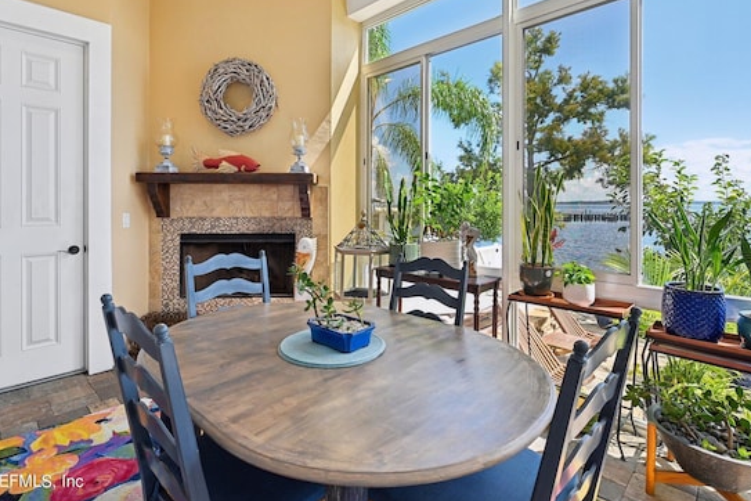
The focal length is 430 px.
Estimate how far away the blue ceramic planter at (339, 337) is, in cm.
137.6
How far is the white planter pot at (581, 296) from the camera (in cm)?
231.8
